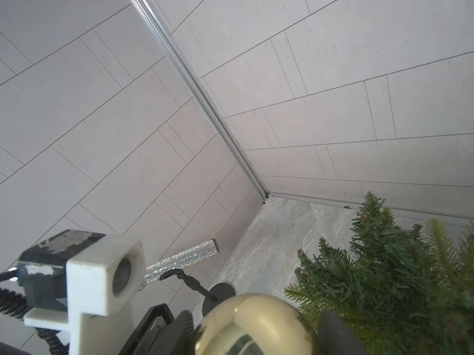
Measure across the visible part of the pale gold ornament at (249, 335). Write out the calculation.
Physical span ≈ 4.6 cm
Endpoints: (196, 335), (314, 335)
Span in the image = 314 - 196 = 118 px
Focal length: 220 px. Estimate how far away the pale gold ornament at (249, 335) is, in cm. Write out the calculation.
Distance = focal length × physical span / span in the image = 220 × 4.6 / 118 = 8.6 cm
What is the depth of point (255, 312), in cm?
8.6
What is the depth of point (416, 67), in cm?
34.8
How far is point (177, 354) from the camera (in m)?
0.07
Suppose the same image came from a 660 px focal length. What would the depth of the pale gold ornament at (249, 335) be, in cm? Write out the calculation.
Distance = focal length × physical span / span in the image = 660 × 4.6 / 118 = 25.7 cm
